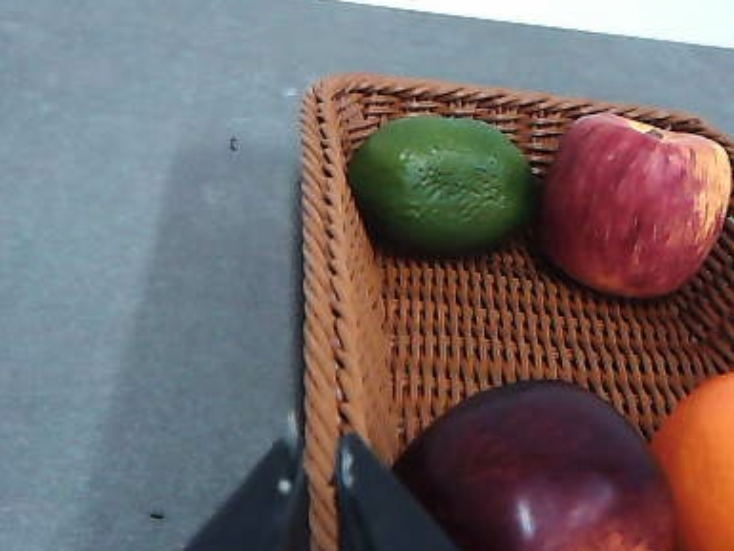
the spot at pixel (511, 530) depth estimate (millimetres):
194
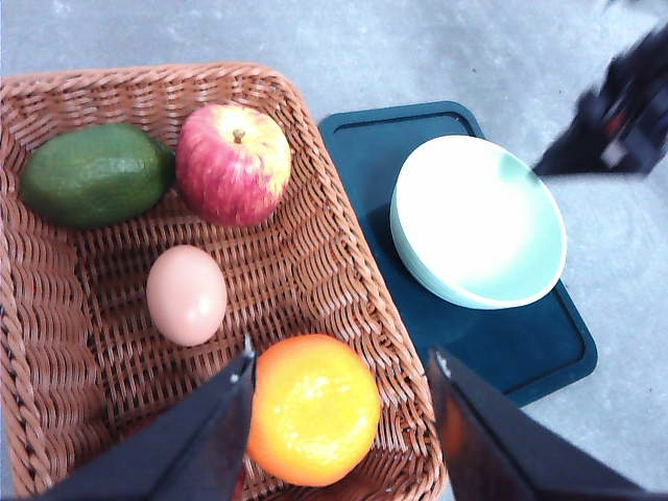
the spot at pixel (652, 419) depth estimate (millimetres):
388
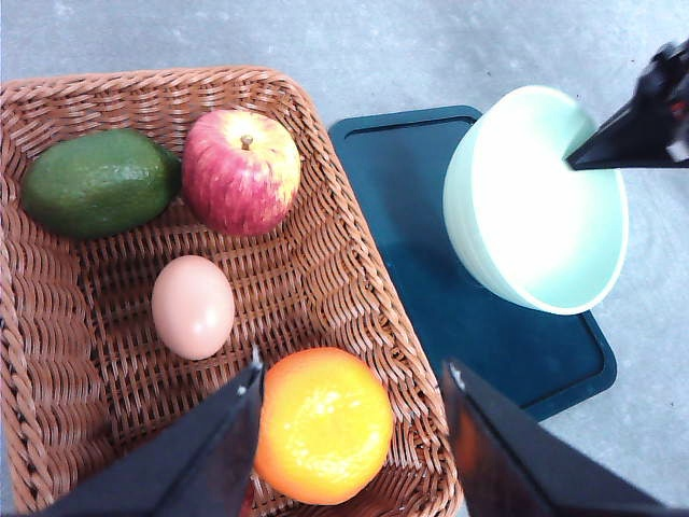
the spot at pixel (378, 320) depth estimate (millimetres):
291
